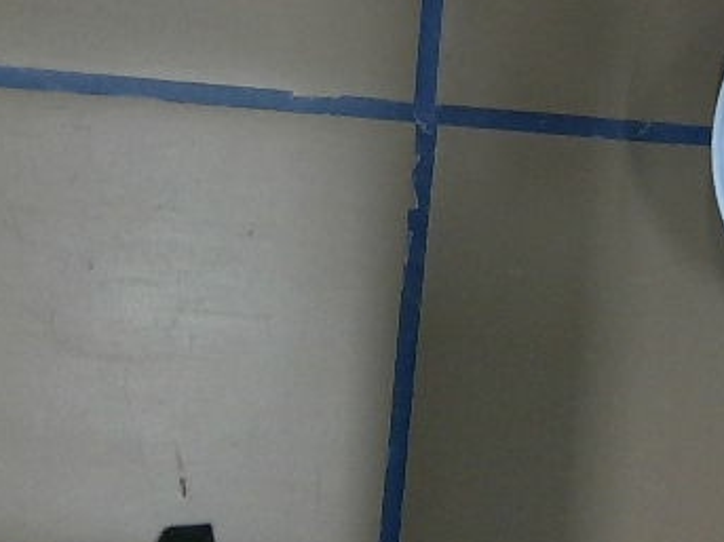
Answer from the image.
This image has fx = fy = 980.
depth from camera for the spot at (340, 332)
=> Close to 0.480 m.
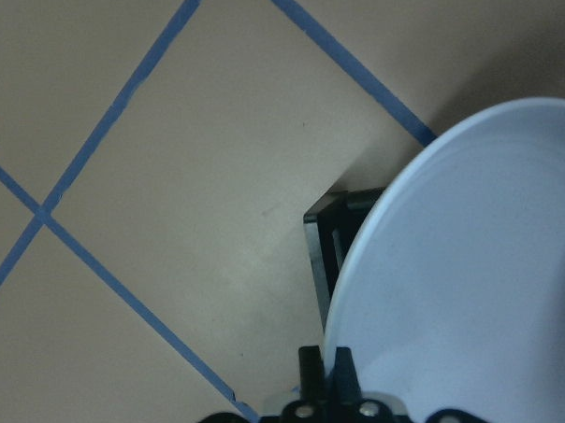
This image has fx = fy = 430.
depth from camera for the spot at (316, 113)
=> Close to 0.273 m.
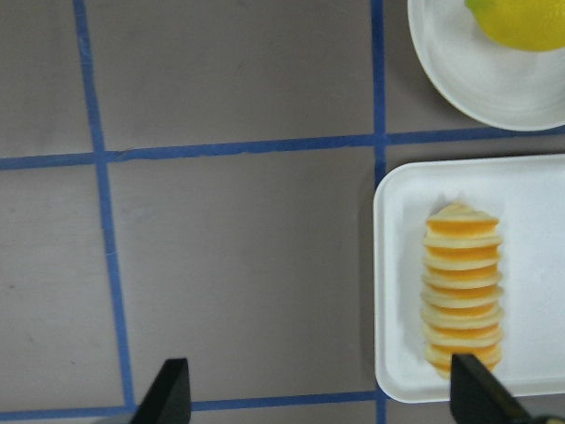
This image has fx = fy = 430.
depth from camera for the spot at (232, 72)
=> Close to 0.355 m.
